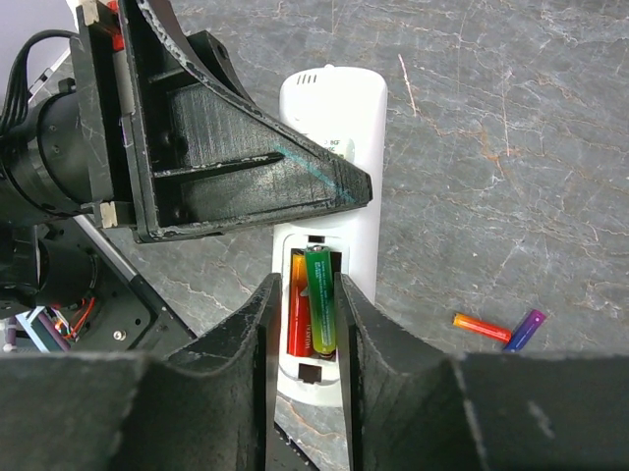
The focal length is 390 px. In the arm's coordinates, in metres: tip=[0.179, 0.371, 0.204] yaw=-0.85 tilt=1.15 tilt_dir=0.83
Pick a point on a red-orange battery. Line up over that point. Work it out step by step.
Red-orange battery: at (300, 333)
Spot straight below the gripper: (307, 283)
Error right in the picture ≈ -0.006 m
Error up in the picture ≈ -0.019 m
Picture right, in the arm's axes = (cos(yaw), sin(yaw)) = (cos(-0.85), sin(-0.85)) = (0.660, -0.751)
Picture up, in the arm's axes = (-sin(yaw), cos(yaw)) = (0.751, 0.660)
Move = error right × picture right + error up × picture up = -0.006 × (0.660, -0.751) + (-0.019) × (0.751, 0.660) = (-0.018, -0.008) m
Goal = tip + move = (0.179, 0.371) + (-0.018, -0.008) = (0.161, 0.363) m
Length of the move = √((-0.018)² + (-0.008)²) = 0.01970 m
Lined up already (within 0.02 m)? 0.01970 < 0.02, so yes
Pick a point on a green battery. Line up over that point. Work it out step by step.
Green battery: at (319, 279)
Spot straight below the gripper: (307, 283)
Error right in the picture ≈ 0.006 m
Error up in the picture ≈ 0.002 m
Picture right, in the arm's axes = (cos(yaw), sin(yaw)) = (cos(-0.85), sin(-0.85)) = (0.660, -0.751)
Picture up, in the arm's axes = (-sin(yaw), cos(yaw)) = (0.751, 0.660)
Move = error right × picture right + error up × picture up = 0.006 × (0.660, -0.751) + 0.002 × (0.751, 0.660) = (0.005, -0.003) m
Goal = tip + move = (0.179, 0.371) + (0.005, -0.003) = (0.184, 0.368) m
Length of the move = √(0.005² + (-0.003)²) = 0.006 m
Lined up already (within 0.02 m)? 0.006 < 0.02, so yes
